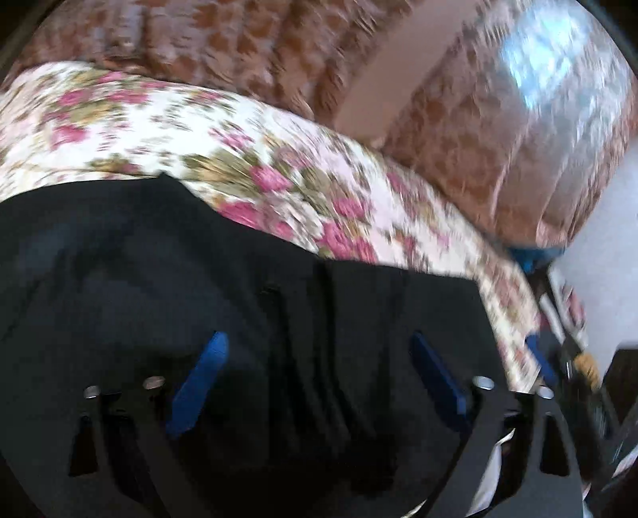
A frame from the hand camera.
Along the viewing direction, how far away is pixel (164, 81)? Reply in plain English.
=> From where the picture was taken, pixel (164, 81) is about 26.1 cm away.
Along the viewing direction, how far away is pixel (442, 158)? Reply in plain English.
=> From where the picture was taken, pixel (442, 158) is about 51.9 cm away.
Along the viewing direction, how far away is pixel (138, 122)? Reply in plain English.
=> From where the picture was taken, pixel (138, 122) is about 18.5 cm away.
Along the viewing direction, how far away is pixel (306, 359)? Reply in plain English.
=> From where the picture was taken, pixel (306, 359) is about 13.1 cm away.
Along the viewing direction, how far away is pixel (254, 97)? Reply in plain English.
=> From where the picture was taken, pixel (254, 97) is about 37.7 cm away.
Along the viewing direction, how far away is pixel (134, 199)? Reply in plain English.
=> From where the picture was taken, pixel (134, 199) is about 13.3 cm away.
